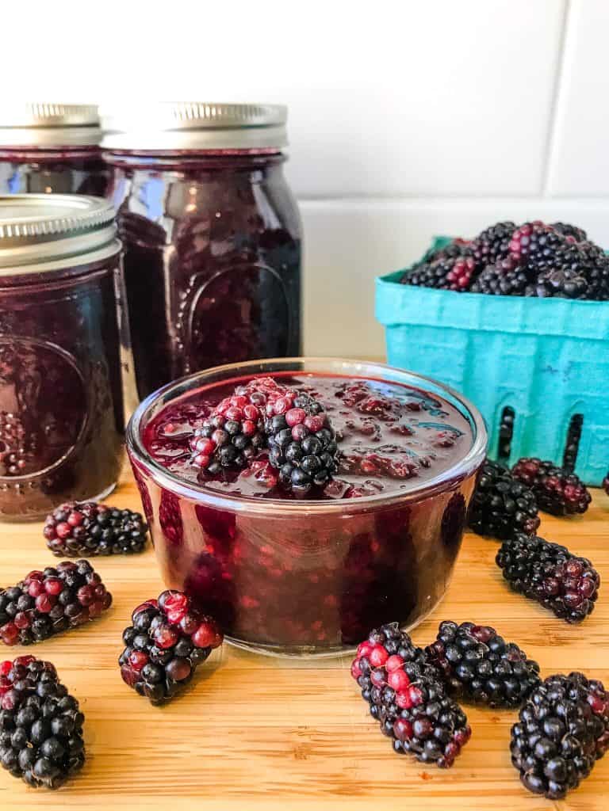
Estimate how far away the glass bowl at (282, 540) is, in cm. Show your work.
Opposite edges: (126, 452), (485, 452)
Real size ≈ 9.6 cm
Size in pixels = 485 − 126 = 359 px
Focal length ≈ 680 px
Distance from the camera = focal length × real size / size in pixels = 680 × 9.6 / 359 = 18.2 cm
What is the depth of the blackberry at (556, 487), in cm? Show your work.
Opposite edges: (511, 469), (589, 506)
Real size ≈ 3.3 cm
Size in pixels = √((589 − 511)² + (506 − 469)²) = 86 px
Distance from the camera = focal length × real size / size in pixels = 680 × 3.3 / 86 = 26.1 cm
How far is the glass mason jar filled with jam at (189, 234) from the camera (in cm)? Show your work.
Opposite edges: (190, 103), (226, 364)
Real size ≈ 10.7 cm
Size in pixels = √((226 − 190)² + (364 − 103)²) = 263 px
Distance from the camera = focal length × real size / size in pixels = 680 × 10.7 / 263 = 27.7 cm
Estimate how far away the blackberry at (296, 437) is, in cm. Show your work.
Opposite edges: (298, 391), (298, 496)
Real size ≈ 2.7 cm
Size in pixels = 496 − 391 = 105 px
Distance from the camera = focal length × real size / size in pixels = 680 × 2.7 / 105 = 17.5 cm
